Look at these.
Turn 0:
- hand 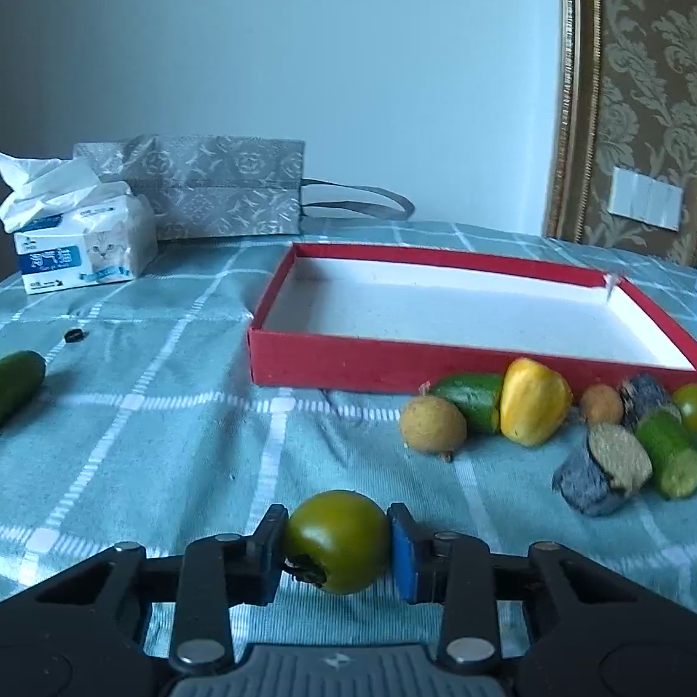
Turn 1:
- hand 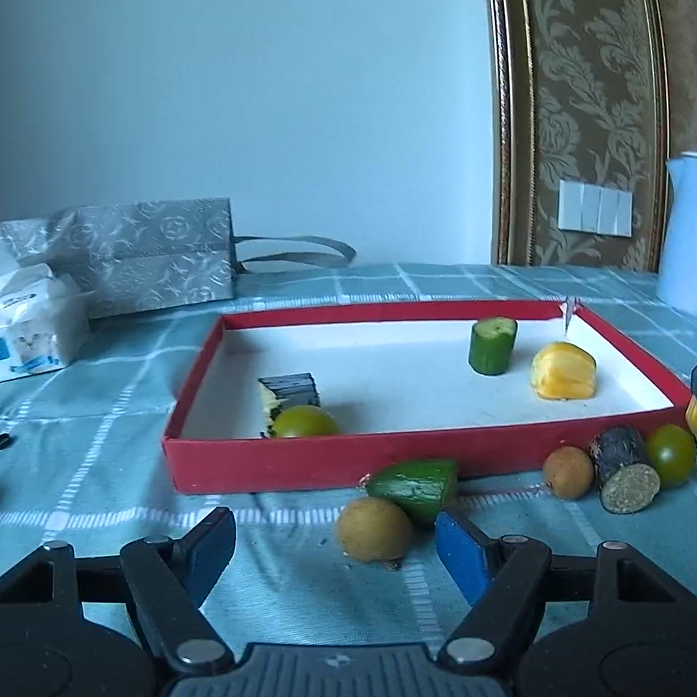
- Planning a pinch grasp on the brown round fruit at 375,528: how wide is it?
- 3.2 centimeters
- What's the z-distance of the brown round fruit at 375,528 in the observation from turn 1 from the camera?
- 17.5 centimeters
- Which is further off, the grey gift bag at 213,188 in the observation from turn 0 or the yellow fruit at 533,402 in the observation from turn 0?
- The grey gift bag
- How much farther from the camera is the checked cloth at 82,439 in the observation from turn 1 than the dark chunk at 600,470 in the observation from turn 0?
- 10.2 centimeters
